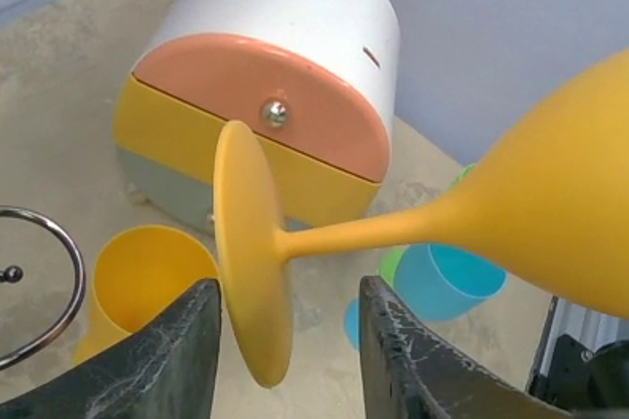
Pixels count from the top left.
### Which direction, left or right, should a viewer glance to move from the blue cup at (440, 282) over to the yellow cup at (150, 263) in this picture?
left

### Putting the blue cup at (440, 282) and the yellow cup at (150, 263) in a lunchbox without changing their sideways order in the image, on which side does the yellow cup at (150, 263) end up: right or left?
left

